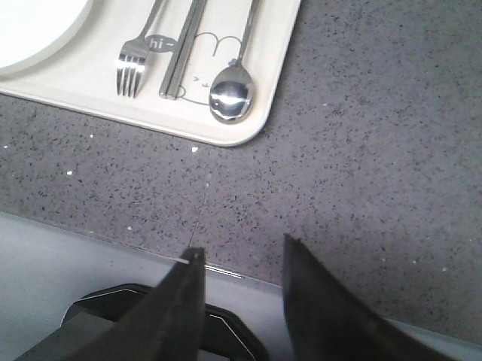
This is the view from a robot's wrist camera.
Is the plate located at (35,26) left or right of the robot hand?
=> left
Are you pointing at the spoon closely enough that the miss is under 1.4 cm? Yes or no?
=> no
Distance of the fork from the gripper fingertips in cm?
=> 25.9 cm
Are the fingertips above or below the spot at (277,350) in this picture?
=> above
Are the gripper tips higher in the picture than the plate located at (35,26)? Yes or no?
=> no
